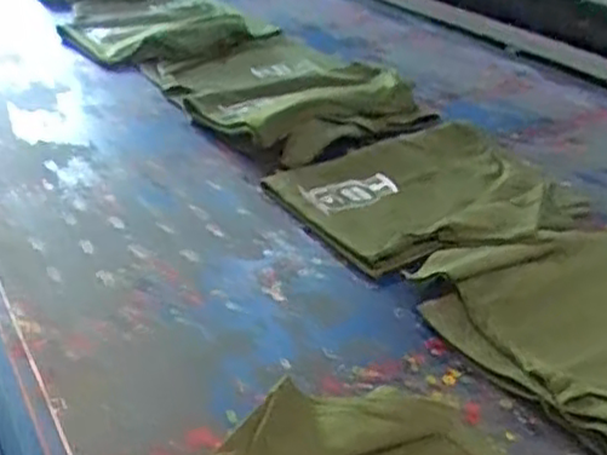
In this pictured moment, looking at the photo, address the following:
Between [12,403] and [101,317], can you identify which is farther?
[101,317]

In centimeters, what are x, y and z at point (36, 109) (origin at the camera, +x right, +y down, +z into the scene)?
(-44.9, -19.9, 123.1)

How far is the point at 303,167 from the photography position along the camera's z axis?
101.0cm

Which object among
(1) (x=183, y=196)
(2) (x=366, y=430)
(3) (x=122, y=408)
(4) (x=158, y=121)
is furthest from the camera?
(4) (x=158, y=121)

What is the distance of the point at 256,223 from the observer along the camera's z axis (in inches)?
36.44

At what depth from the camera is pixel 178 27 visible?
1343 millimetres

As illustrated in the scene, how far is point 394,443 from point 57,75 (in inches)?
41.20

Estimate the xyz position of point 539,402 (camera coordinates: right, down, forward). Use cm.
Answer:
(19.9, 14.8, 63.8)

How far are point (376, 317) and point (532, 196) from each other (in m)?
0.294

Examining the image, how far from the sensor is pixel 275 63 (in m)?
1.398

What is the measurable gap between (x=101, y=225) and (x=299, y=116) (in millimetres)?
320

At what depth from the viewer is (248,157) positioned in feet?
3.454

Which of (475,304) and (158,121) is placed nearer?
(475,304)

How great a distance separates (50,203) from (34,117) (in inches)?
12.96

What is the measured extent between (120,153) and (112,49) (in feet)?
1.142

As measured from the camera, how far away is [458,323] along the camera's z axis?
28.94 inches

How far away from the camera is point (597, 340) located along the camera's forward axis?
732 mm

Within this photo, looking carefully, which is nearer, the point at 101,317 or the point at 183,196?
the point at 101,317

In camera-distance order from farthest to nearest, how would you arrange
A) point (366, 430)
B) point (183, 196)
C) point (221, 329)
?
1. point (183, 196)
2. point (221, 329)
3. point (366, 430)

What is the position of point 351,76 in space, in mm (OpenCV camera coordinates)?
(80, -251, 1241)

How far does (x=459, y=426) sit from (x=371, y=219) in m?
0.343

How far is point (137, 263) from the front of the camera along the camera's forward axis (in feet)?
2.788

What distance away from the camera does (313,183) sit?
3.297 ft
